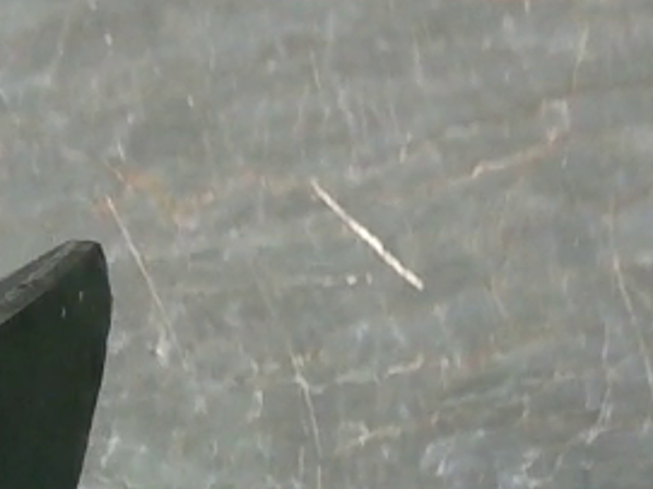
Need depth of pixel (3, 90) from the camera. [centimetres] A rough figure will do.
50 centimetres, roughly.
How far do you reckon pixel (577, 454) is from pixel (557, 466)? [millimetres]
I'd say 8 millimetres.
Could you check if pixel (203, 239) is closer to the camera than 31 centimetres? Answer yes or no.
No.
